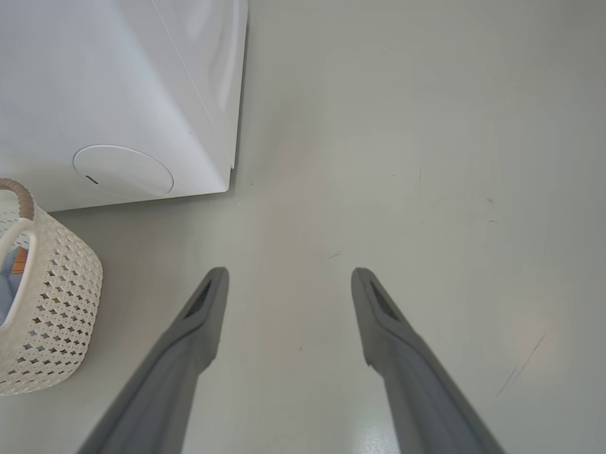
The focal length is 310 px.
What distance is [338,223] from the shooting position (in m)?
0.352

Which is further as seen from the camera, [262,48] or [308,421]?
[262,48]

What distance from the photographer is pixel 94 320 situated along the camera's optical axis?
0.344 m

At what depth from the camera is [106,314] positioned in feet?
1.148

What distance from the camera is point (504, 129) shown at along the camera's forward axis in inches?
14.59

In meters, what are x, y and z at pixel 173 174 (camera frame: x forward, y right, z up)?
(0.335, -0.142, 0.058)

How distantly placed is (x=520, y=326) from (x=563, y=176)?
0.168 m

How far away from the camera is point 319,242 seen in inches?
13.64

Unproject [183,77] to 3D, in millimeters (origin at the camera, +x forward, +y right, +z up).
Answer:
(267, -106, 132)

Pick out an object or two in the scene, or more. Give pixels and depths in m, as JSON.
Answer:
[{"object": "round cover", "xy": [123, 172], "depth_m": 0.326}, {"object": "basket", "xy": [59, 277], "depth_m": 0.294}]

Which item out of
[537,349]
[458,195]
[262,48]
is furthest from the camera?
[262,48]

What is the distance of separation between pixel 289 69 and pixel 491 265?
0.374 m

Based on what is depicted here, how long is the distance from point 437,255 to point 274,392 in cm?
20.6

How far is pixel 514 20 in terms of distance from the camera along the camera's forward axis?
1.442 ft

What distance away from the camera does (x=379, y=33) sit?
47.1cm

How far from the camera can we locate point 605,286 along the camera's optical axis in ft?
0.949

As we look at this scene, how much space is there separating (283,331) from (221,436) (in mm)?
110
